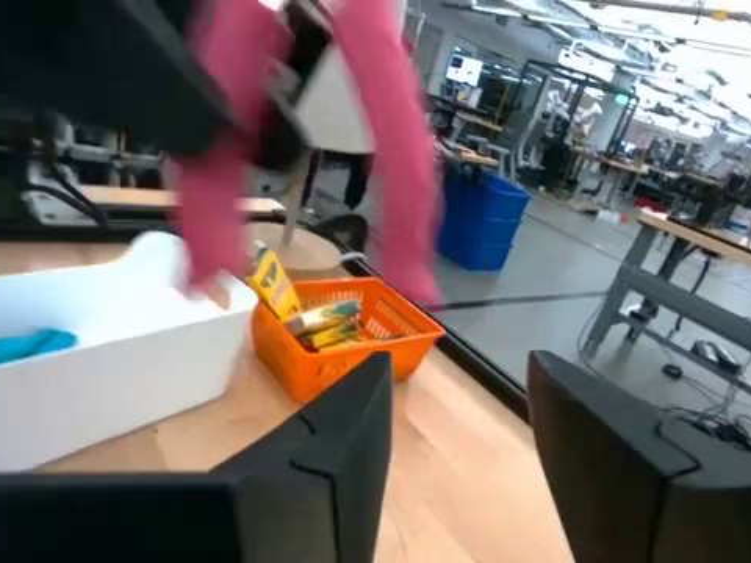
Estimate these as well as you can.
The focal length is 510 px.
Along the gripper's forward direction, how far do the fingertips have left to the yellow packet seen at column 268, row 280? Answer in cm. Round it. 30
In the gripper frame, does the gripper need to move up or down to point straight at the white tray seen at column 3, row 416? down
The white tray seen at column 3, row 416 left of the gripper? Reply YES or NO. YES
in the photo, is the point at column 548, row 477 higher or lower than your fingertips lower
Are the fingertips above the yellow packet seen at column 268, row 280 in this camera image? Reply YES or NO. NO
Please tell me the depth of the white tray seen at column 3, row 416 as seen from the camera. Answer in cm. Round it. 25
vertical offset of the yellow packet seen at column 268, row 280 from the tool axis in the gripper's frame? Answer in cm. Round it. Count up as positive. -9
